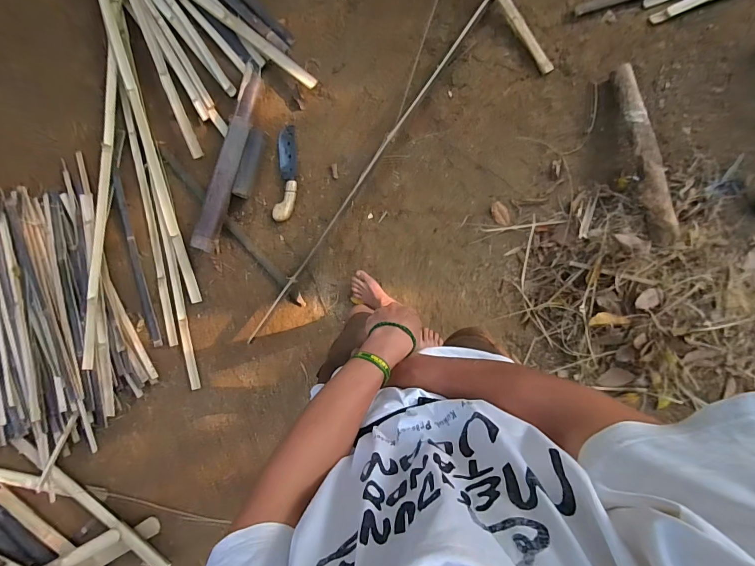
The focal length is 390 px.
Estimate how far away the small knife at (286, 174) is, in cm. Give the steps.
Edge pixels: (289, 125), (283, 222)
True size across the view ≈ 37.5 cm
Apparent size = √((289 − 283)² + (222 − 125)²) = 97 px
Depth = focal length × true size / apparent size = 390 × 37.5 / 97 = 150.8 cm
